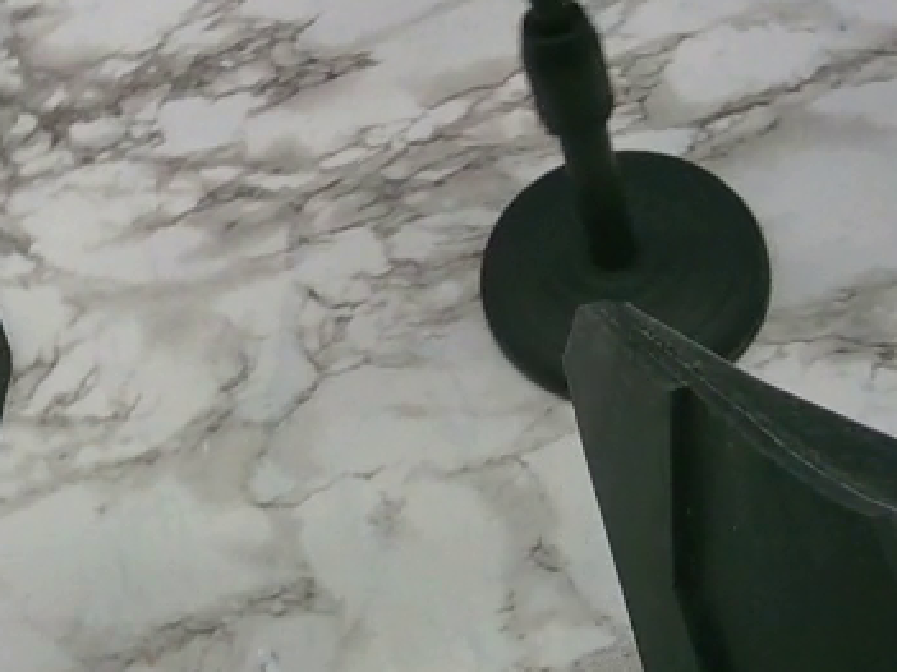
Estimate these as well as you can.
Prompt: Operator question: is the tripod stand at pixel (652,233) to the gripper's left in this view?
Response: No.

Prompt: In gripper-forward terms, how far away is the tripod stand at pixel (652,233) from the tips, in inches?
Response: 6.2 inches more.

